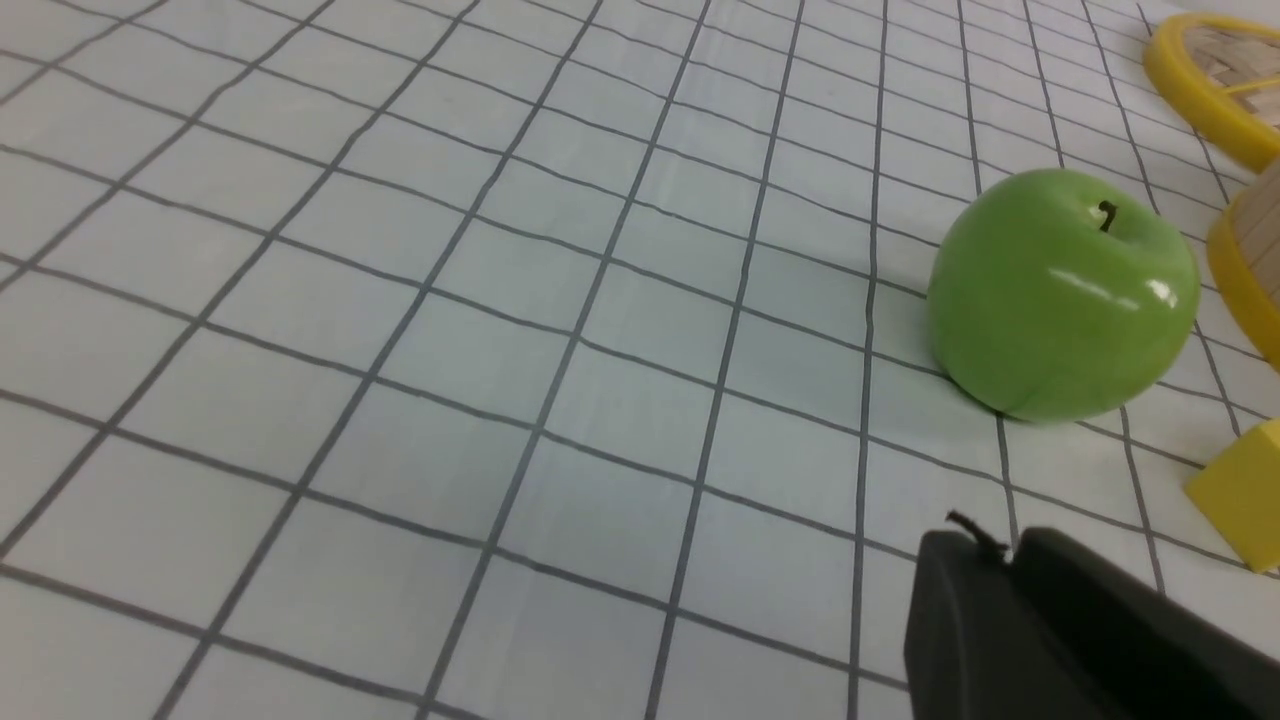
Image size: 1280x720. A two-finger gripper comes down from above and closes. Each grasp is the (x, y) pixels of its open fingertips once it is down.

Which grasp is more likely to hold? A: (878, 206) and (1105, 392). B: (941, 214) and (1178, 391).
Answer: B

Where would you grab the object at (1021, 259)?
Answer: [[931, 221], [1180, 388]]

